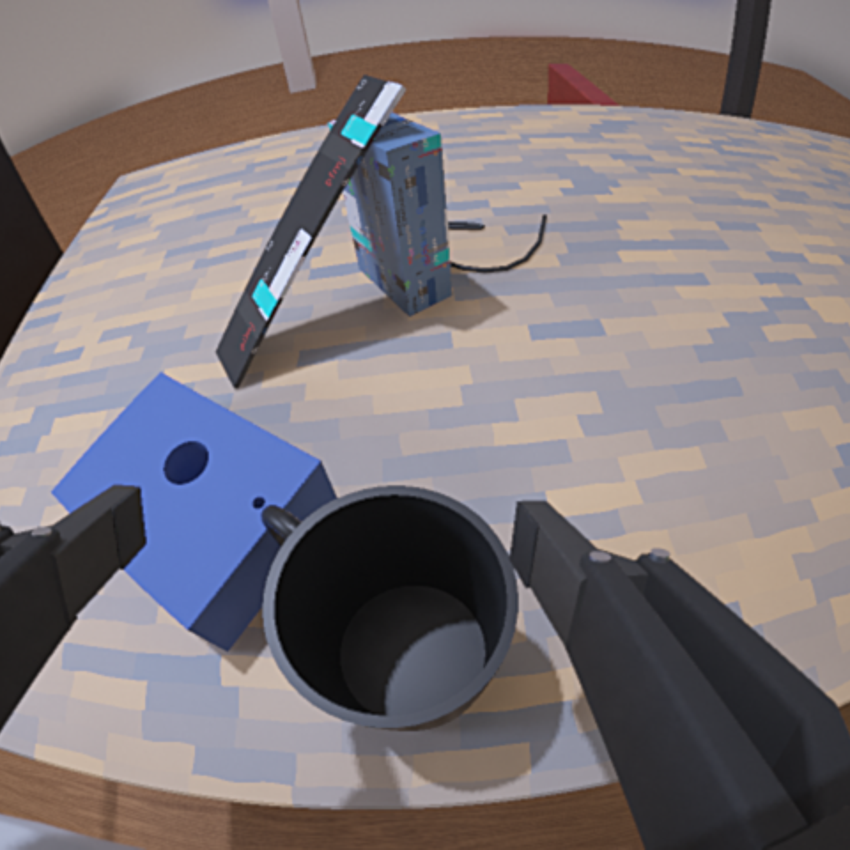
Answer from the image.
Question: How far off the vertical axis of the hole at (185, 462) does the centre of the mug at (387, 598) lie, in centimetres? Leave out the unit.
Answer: 15.9

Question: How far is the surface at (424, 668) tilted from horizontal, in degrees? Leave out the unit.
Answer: 0

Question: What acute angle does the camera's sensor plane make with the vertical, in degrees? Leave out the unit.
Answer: 54

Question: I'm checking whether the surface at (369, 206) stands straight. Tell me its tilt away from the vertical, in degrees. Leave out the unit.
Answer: 0

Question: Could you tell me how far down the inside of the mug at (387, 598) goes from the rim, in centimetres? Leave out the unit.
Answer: 10.2

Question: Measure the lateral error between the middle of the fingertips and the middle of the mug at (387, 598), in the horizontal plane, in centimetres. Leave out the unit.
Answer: 1.4

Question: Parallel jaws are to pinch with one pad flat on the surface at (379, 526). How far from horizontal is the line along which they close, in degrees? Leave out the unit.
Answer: 1

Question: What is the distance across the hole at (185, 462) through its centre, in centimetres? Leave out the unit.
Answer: 3.0

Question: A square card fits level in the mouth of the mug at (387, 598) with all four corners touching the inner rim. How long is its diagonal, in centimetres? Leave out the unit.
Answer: 8.1

